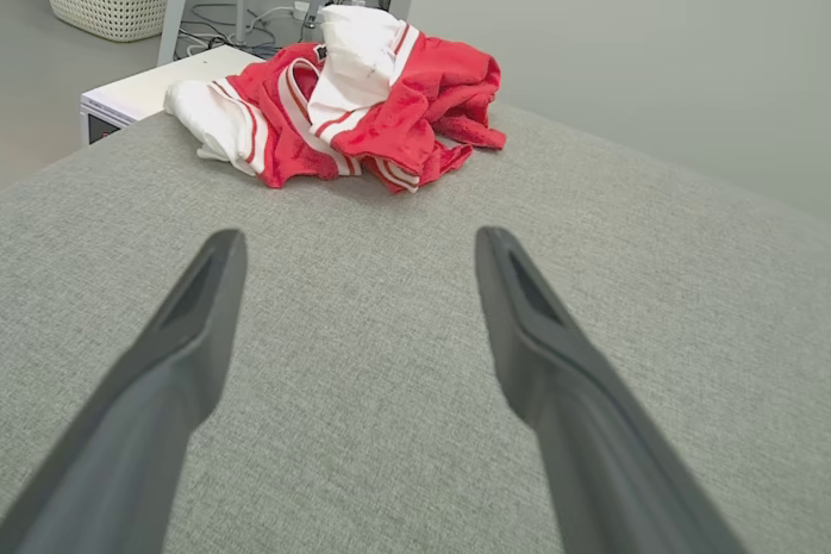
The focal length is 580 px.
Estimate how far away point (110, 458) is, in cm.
6.4
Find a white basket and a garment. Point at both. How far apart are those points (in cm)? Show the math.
White basket: at (108, 8), depth: about 132.8 cm
Garment: at (336, 110), depth: about 35.9 cm
Offset across the image: about 65.3 cm
Depth offset = 132.8 - 35.9 = 96.9 cm
Distance = sqrt(offset across the image^2 + depth offset^2) = sqrt(65.3^2 + 96.9^2) = 116.8 cm
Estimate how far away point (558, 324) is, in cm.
8.2
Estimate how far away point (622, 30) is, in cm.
68.7
